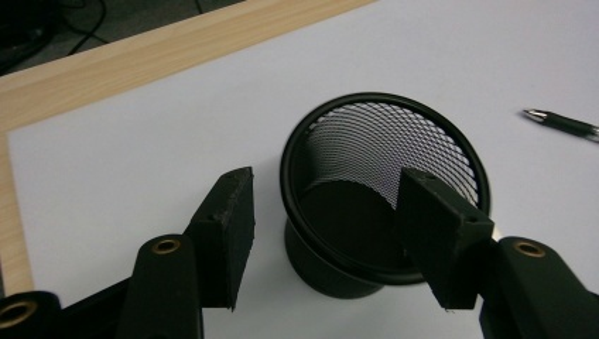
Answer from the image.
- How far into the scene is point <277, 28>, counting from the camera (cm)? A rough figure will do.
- Somewhere near 34 cm.
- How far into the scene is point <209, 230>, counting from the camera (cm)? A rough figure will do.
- Somewhere near 7 cm.
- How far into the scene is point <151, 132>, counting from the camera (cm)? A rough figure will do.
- Somewhere near 26 cm.
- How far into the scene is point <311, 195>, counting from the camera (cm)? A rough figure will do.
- Somewhere near 23 cm.
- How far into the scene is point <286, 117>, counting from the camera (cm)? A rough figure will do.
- Somewhere near 27 cm.
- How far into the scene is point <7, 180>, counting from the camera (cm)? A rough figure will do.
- Somewhere near 24 cm.
